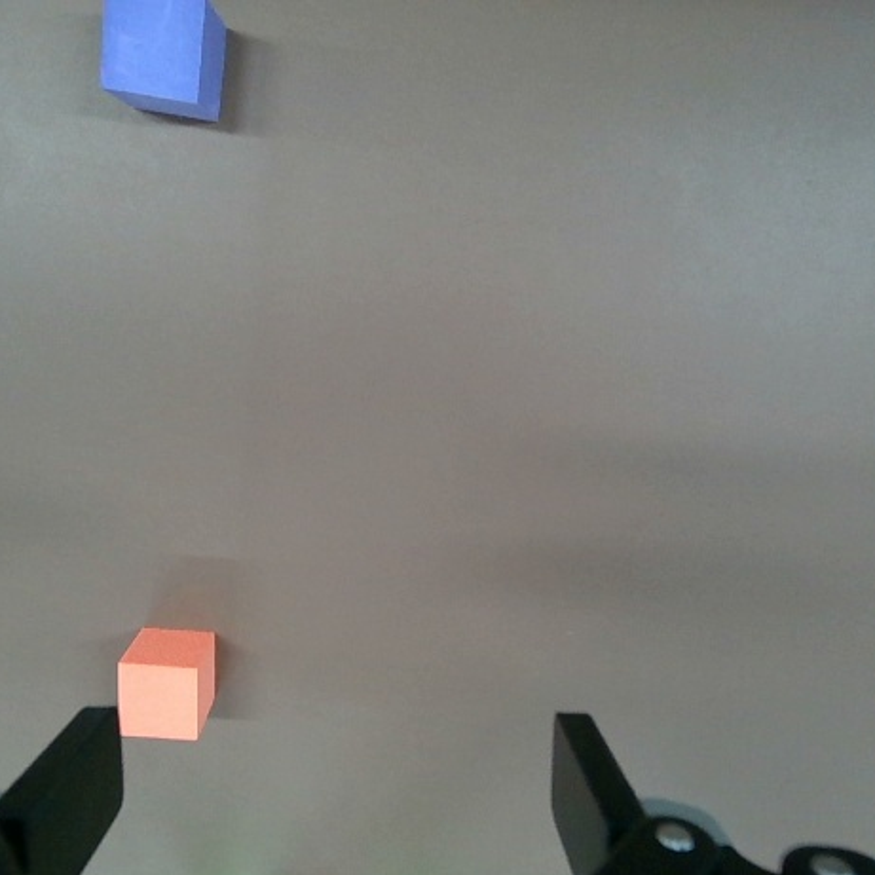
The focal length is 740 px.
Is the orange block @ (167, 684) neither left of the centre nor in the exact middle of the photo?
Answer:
no
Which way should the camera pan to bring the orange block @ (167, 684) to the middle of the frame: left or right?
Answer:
left
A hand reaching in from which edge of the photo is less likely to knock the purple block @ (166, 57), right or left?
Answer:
right
